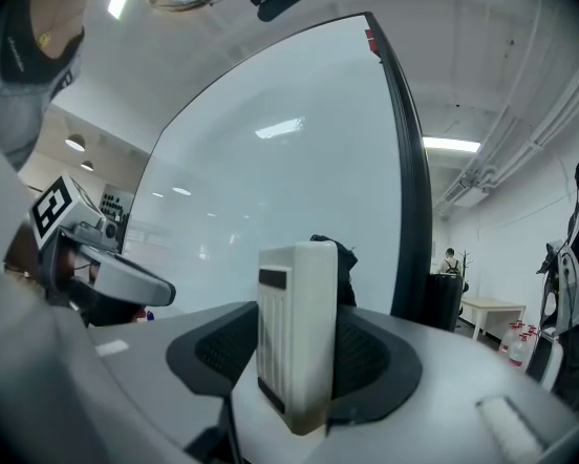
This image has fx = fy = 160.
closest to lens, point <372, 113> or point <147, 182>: point <372, 113>
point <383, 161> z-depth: 12.4 cm
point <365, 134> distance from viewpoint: 13.5 cm
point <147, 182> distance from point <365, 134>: 92.5 cm
